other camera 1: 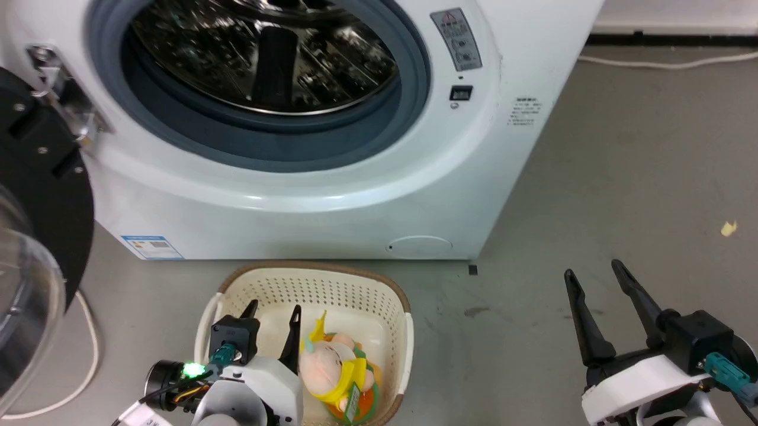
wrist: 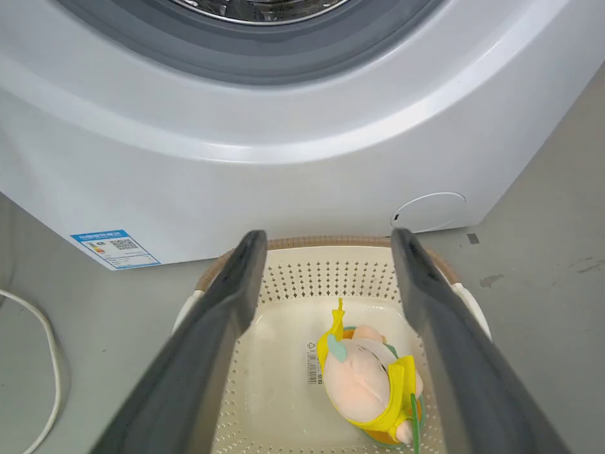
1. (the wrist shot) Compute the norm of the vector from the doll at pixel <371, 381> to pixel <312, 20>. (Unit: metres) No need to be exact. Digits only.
0.35
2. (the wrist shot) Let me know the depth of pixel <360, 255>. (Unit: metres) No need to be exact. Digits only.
0.40
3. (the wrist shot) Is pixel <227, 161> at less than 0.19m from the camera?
no
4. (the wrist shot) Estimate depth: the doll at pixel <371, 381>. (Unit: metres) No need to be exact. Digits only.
0.29
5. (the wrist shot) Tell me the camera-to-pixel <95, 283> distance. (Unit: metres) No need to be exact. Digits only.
0.55
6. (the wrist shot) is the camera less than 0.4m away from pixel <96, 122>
yes
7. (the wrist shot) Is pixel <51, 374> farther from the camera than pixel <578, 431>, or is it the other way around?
pixel <51, 374>
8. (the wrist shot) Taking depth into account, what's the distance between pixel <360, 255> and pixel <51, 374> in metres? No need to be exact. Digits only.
0.48
